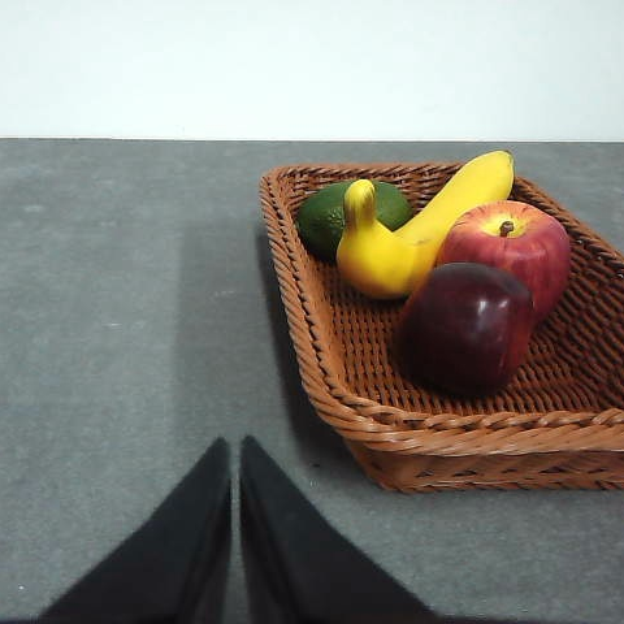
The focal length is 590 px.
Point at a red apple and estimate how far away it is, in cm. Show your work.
Pixel: (506, 248)
Edges: (460, 219), (566, 285)
Span in pixels = sqrt((566 - 460)^2 + (285 - 219)^2) = 125 px
True span: about 6.6 cm
Depth = focal length * true span / span in pixels = 590 * 6.6 / 125 = 31.2 cm
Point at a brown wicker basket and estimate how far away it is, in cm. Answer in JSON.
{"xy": [421, 421], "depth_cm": 21.4}
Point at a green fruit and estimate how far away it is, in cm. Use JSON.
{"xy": [330, 215], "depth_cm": 39.9}
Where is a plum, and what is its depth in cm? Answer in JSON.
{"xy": [463, 326], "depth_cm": 27.8}
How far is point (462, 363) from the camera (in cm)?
28.2
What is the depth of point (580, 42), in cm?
66.4
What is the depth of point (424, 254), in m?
0.36
